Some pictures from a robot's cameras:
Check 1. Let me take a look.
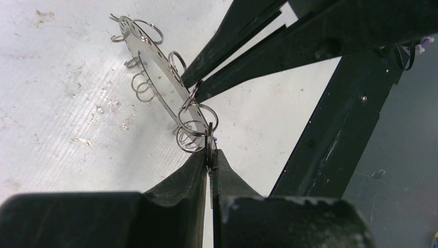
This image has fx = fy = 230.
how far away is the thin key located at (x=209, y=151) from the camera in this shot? around 0.130 metres
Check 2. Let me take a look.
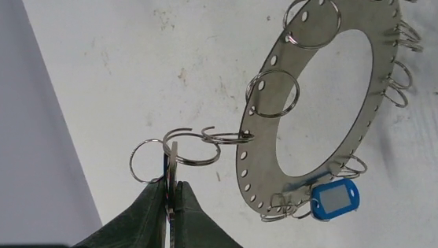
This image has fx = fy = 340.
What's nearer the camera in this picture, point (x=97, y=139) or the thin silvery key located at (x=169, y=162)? the thin silvery key located at (x=169, y=162)
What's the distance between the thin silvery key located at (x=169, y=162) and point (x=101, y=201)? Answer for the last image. around 0.551 metres
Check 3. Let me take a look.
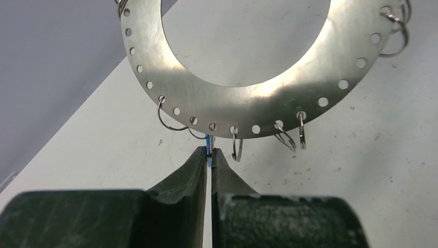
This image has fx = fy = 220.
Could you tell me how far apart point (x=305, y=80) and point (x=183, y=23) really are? around 0.496 metres
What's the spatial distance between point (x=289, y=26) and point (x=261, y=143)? around 0.225 metres
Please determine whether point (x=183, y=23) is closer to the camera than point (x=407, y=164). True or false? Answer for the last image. false
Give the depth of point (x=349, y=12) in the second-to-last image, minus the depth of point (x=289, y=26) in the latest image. -0.223 metres
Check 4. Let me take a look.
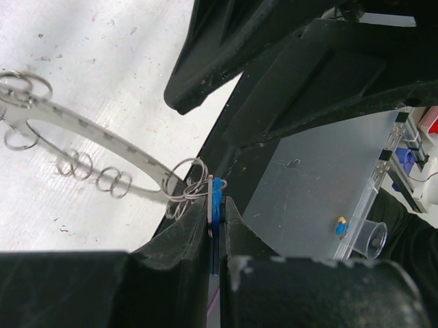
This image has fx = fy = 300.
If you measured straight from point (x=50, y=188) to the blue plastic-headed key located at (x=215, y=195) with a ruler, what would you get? around 0.262 metres
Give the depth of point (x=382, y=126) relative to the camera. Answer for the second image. around 0.275 metres
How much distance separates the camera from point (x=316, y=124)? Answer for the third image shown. around 0.282 metres
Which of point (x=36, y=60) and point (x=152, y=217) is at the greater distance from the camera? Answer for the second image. point (x=36, y=60)
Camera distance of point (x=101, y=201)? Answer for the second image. around 0.624 metres
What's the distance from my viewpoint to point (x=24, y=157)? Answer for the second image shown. around 0.610 metres
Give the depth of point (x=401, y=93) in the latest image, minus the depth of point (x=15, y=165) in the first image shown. -0.126 metres
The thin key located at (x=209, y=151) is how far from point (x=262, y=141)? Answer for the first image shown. around 0.217 metres
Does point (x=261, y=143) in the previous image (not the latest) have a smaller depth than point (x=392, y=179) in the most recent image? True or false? true
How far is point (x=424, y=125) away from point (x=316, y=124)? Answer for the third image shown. around 0.106 metres
